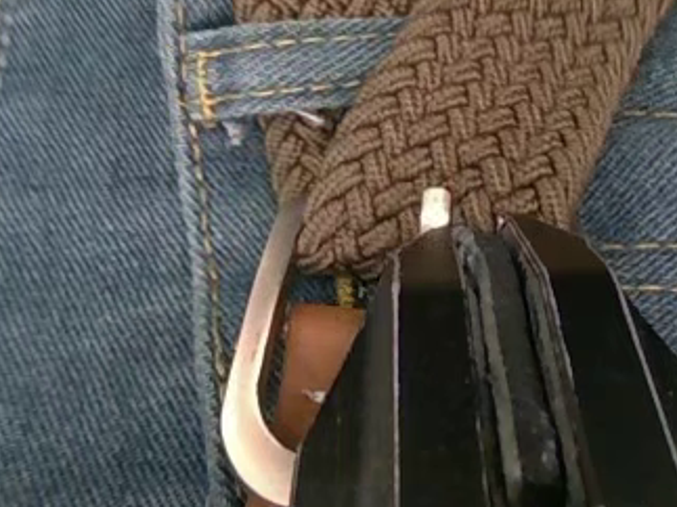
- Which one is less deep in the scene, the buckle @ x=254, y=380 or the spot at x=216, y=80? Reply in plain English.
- Measured from the camera, the closer of the buckle @ x=254, y=380 and the spot at x=216, y=80 is the buckle @ x=254, y=380.
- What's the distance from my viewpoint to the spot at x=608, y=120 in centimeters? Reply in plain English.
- The spot at x=608, y=120 lies at roughly 10 centimeters from the camera.
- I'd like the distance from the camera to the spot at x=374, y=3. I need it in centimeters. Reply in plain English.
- In this image, the depth of the spot at x=374, y=3 is roughly 12 centimeters.
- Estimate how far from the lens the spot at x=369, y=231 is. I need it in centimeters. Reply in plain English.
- The distance from the camera to the spot at x=369, y=231 is 10 centimeters.
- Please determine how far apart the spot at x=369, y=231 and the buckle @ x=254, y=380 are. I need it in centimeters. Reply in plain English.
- A straight line from the spot at x=369, y=231 to the buckle @ x=254, y=380 would be 2 centimeters long.
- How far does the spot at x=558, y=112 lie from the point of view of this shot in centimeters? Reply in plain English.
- The camera is separated from the spot at x=558, y=112 by 10 centimeters.
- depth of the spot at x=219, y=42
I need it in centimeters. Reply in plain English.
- Seen from the camera, the spot at x=219, y=42 lies at a depth of 12 centimeters.
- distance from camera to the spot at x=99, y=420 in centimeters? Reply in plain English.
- The depth of the spot at x=99, y=420 is 11 centimeters.
